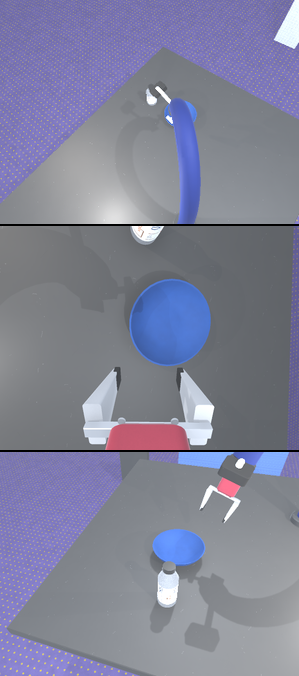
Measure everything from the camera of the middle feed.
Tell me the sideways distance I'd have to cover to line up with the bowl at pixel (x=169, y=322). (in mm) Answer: Right by 42mm.
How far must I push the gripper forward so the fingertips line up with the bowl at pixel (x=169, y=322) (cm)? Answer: 16.4cm.
